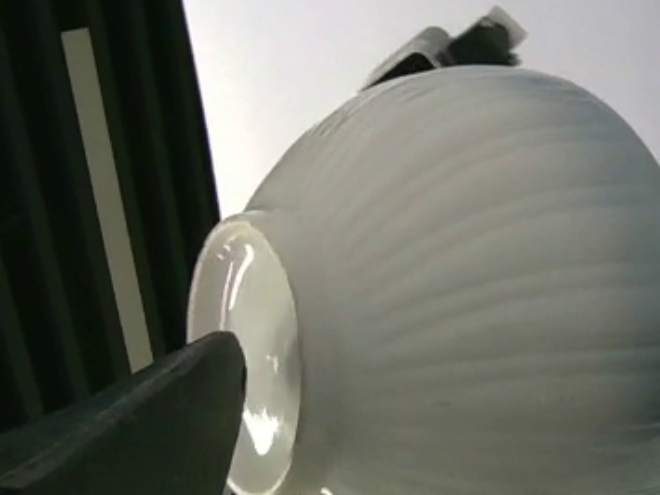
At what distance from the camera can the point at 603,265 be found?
124 mm

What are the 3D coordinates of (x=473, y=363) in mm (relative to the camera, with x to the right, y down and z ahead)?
(22, 18, 123)

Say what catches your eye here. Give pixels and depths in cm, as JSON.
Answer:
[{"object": "white bowl", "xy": [484, 345], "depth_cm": 12.3}]

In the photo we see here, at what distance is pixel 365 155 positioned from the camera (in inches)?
5.45

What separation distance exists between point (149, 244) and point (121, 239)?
8.7 centimetres

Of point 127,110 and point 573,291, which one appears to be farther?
point 127,110

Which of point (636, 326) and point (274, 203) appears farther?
point (274, 203)

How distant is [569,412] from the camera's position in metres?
0.123

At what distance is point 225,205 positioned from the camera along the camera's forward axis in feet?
3.477

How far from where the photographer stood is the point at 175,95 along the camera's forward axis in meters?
2.492

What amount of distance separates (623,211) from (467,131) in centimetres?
3.0

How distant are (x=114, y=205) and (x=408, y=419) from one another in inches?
98.42

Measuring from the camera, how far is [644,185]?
0.133m

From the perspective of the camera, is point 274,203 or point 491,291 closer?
point 491,291

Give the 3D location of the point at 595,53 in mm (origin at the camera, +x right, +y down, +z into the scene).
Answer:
(248, -182, 720)

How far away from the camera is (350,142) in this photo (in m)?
0.142

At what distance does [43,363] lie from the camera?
250.0cm

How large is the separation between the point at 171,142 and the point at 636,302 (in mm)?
2498
